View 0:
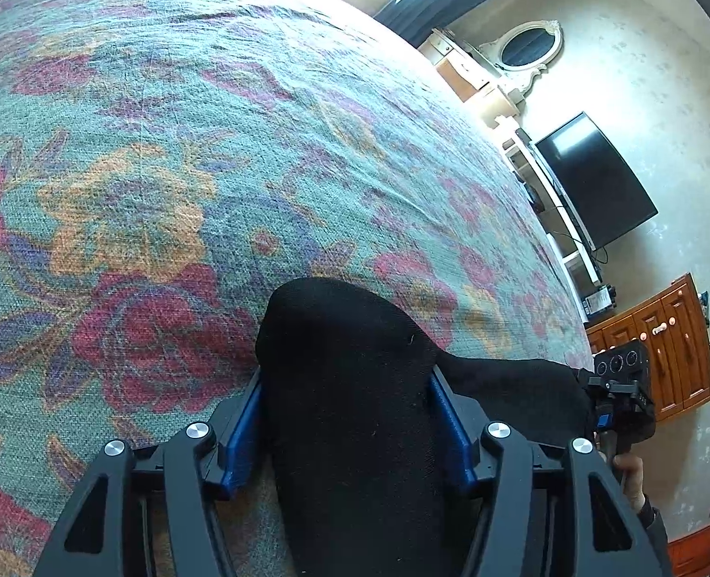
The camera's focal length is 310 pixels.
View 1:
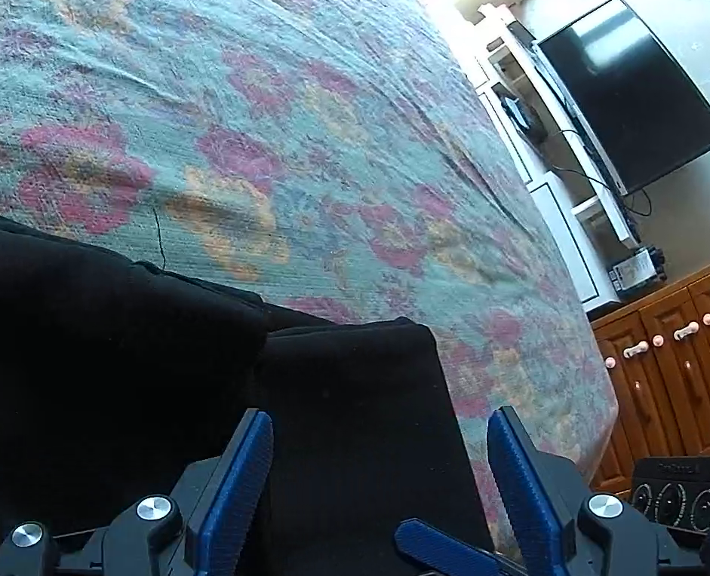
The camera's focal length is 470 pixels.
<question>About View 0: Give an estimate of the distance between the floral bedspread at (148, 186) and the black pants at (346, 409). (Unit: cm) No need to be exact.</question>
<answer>12</answer>
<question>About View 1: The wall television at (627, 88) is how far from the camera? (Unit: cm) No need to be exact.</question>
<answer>149</answer>
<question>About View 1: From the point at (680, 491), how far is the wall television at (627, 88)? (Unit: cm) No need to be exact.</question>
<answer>188</answer>
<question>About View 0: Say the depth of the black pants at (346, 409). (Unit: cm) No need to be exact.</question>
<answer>9</answer>
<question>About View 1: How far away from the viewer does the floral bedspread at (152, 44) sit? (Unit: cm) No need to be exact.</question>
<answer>27</answer>
